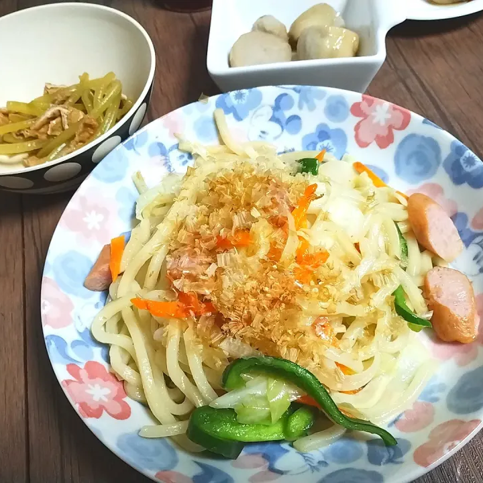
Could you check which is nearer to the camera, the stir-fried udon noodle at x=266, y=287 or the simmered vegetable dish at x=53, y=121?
the stir-fried udon noodle
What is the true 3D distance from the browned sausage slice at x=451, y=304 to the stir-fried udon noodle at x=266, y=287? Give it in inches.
3.4 in
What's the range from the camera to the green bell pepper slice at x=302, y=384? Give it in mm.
270 mm
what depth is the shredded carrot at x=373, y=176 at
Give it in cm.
34.6 cm
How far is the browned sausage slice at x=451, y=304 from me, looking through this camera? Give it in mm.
292 mm
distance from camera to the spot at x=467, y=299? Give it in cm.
29.4 cm
